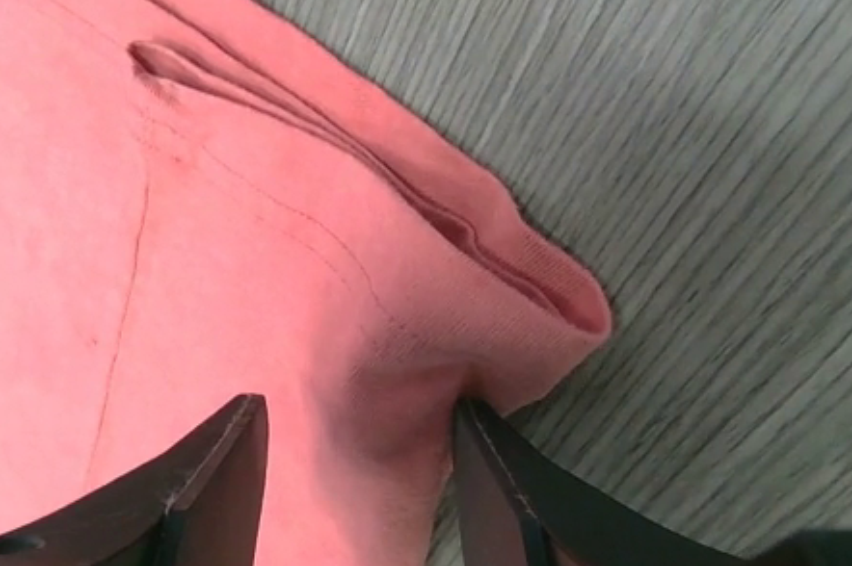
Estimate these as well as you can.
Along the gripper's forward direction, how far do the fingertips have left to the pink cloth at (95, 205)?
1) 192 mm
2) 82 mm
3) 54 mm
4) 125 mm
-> 2
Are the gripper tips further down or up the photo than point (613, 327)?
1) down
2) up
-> 1
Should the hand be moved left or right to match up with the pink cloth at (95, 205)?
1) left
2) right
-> 1
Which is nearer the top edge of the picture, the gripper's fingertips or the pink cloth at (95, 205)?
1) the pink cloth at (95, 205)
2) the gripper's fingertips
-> 1
